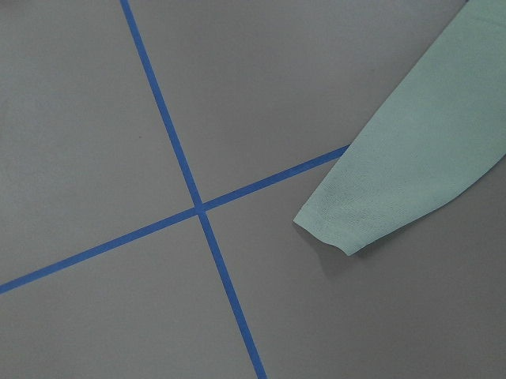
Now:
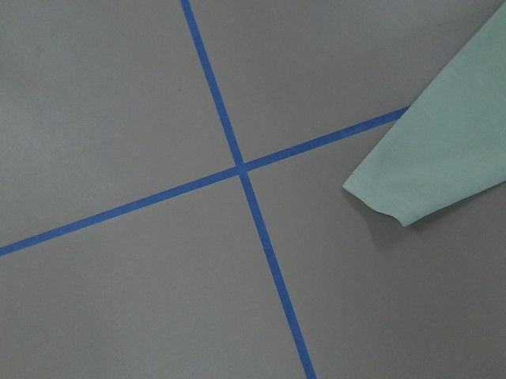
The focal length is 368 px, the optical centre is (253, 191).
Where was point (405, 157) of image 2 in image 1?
[349, 191]
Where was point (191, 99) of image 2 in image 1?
[151, 146]
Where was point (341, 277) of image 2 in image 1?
[296, 307]
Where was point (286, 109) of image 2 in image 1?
[239, 151]
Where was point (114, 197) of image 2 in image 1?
[79, 242]
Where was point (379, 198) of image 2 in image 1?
[327, 230]
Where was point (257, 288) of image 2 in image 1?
[218, 322]
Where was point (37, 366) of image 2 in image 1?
out of view
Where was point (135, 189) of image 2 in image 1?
[99, 233]
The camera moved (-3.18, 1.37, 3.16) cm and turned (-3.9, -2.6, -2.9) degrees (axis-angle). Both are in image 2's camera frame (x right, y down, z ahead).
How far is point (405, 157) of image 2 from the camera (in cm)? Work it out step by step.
Same point in image 1: (349, 191)
Lens distortion: small
Corrected for the turn = (349, 191) rotated by (3.9, 2.6, 2.9) degrees = (368, 171)
Shift in x = 368 - 405 = -37 px
Pixels from centre = 368 - 253 = 115 px
Depth = (focal length · move right - pixels from centre · move ahead) / shift = (368 · (-3.18) - 115 · 3.16) / (-37) = (-1170.24 - 363.4) / (-37) = -1533.64 / (-37) = 41.4 cm
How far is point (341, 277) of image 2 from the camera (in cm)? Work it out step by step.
Same point in image 1: (296, 307)
Lens distortion: small
Corrected for the turn = (296, 307) rotated by (3.9, 2.6, 2.9) degrees = (307, 283)
Shift in x = 307 - 341 = -34 px
Pixels from centre = 307 - 253 = 54 px
Depth = (focal length · move right - pixels from centre · move ahead) / shift = (368 · (-3.18) - 54 · 3.16) / (-34) = (-1170.24 - 170.64) / (-34) = -1340.88 / (-34) = 39.4 cm
